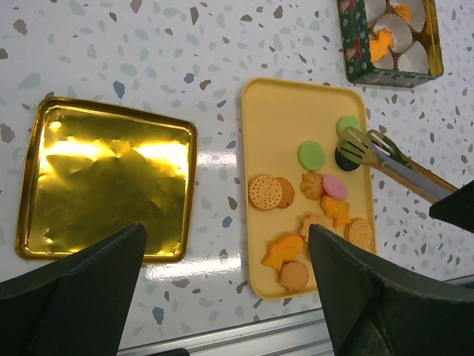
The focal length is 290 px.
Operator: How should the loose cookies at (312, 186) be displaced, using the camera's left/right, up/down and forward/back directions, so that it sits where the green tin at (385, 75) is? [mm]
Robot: Right 124 mm, then up 175 mm, then forward 33 mm
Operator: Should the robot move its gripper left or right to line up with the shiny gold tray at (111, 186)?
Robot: Left
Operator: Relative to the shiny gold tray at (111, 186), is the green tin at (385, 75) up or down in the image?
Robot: Up
